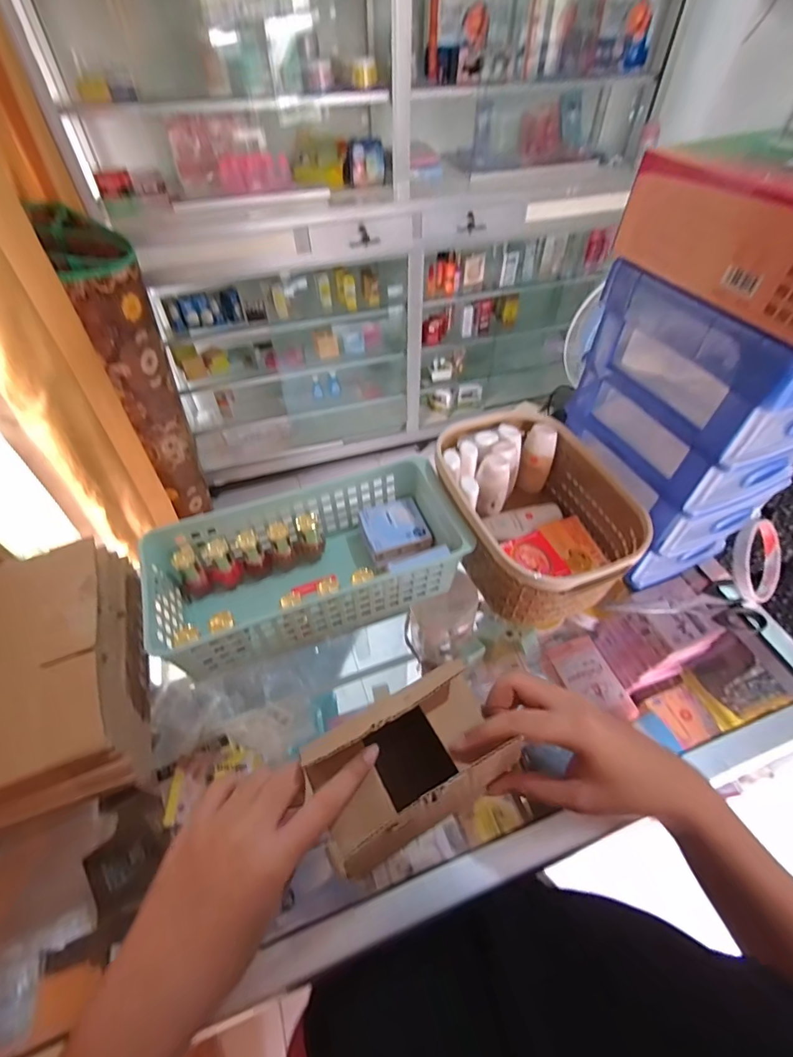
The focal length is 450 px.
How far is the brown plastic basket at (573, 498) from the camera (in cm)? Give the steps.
Edge pixels: (445, 430), (604, 597)
True span: about 25.2 cm
Span in pixels = sqrt((604 - 445)^2 + (597 - 430)^2) = 231 px
Distance = focal length * true span / span in pixels = 450 * 25.2 / 231 = 49.1 cm
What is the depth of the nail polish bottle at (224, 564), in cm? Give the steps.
Edge pixels: (211, 540), (233, 589)
True span: about 5.7 cm
Span in pixels = sqrt((233 - 211)^2 + (589 - 540)^2) = 54 px
Distance = focal length * true span / span in pixels = 450 * 5.7 / 54 = 47.5 cm
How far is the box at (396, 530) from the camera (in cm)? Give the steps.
Edge pixels: (365, 539), (424, 520)
True span: about 7.0 cm
Span in pixels = sqrt((424 - 365)^2 + (539 - 520)^2) = 62 px
Distance = focal length * true span / span in pixels = 450 * 7.0 / 62 = 50.8 cm
